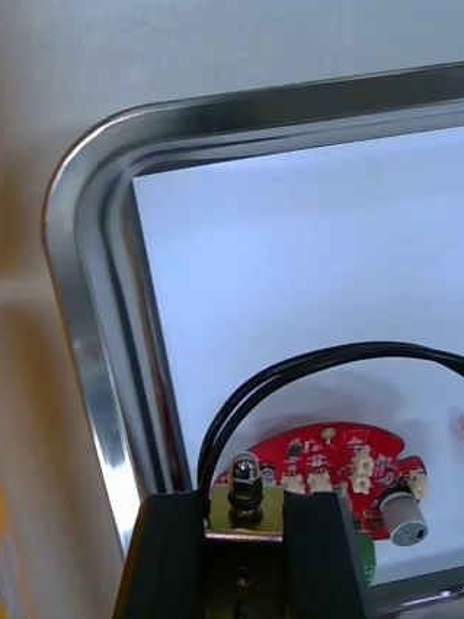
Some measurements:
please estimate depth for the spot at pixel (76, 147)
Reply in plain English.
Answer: Estimated at 16.4 centimeters.
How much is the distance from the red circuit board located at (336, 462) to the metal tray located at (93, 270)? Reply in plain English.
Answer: Close to 12.5 centimeters.
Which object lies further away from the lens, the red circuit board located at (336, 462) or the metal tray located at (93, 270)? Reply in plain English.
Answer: I'd go with the red circuit board.
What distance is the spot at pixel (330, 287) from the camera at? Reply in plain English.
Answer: 22.0 centimeters or so.
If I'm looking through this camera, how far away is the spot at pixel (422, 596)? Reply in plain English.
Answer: Its depth is about 28.0 centimeters.
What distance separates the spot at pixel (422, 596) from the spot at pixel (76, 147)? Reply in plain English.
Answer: Best guess: 25.3 centimeters.
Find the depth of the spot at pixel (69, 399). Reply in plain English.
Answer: It's about 22.8 centimeters away.
